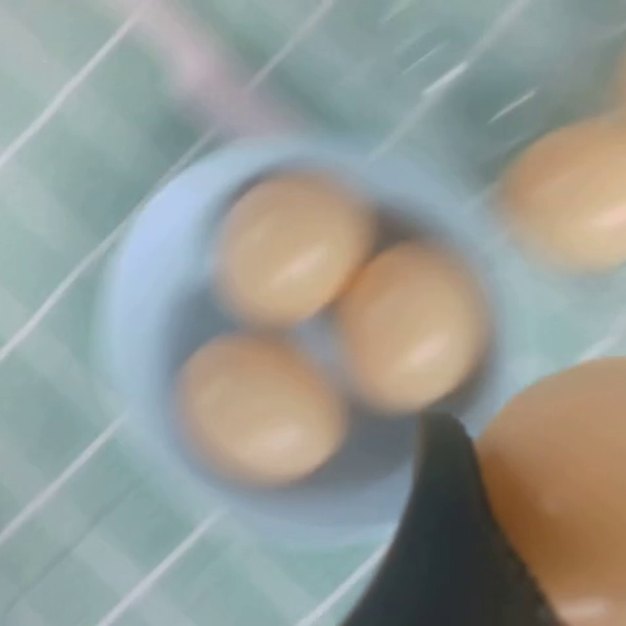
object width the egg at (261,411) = 5.2 cm
